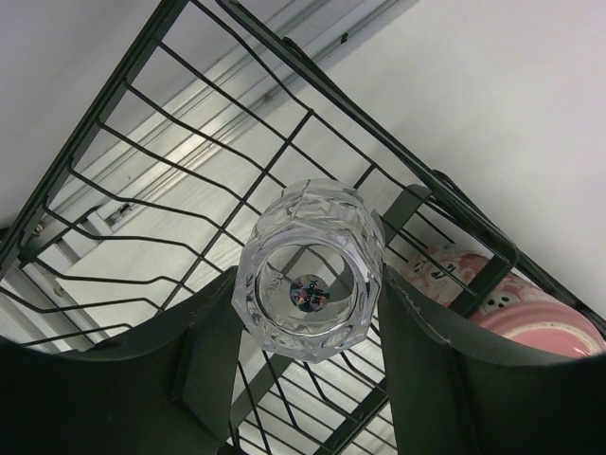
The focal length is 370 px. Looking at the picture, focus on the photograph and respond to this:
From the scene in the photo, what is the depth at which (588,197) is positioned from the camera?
1.022 ft

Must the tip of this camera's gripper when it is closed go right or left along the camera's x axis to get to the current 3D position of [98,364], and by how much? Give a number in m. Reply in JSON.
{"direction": "left", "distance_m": 0.028}

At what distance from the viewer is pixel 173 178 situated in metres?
0.306

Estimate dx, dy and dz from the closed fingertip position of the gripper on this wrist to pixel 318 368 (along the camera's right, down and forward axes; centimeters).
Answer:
(0.8, 10.2, 17.1)

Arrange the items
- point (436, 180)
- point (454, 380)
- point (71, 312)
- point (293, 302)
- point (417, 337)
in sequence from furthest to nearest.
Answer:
point (71, 312) > point (436, 180) > point (293, 302) > point (417, 337) > point (454, 380)

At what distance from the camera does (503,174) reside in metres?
0.305

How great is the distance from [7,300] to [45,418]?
1.152 ft

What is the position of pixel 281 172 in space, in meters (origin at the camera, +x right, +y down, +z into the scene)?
(-0.021, -0.046, 0.303)

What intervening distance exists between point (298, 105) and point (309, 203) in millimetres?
180

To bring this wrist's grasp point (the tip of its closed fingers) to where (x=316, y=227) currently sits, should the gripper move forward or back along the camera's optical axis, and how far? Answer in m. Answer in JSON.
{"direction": "back", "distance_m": 0.030}

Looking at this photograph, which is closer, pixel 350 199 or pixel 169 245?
pixel 350 199

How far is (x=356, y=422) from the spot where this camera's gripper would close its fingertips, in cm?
11.0

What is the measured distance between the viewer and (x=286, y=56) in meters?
0.159

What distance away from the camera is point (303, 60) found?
0.164m

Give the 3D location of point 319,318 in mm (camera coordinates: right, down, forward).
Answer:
(4, 31, 127)

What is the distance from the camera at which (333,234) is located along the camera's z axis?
0.389 feet

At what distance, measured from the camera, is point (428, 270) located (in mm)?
258

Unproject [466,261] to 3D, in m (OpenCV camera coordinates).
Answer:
(0.106, 0.022, 0.247)

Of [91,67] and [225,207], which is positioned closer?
[91,67]

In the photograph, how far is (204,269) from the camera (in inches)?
12.46

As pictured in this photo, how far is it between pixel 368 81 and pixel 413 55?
0.129 feet

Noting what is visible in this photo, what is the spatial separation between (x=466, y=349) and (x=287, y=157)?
250mm

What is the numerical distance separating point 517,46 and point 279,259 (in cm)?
27.8

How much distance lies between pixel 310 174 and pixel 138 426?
10.09 inches

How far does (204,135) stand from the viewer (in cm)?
25.9

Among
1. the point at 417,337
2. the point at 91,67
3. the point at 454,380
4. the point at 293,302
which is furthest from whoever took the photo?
the point at 91,67

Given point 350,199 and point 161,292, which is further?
point 161,292
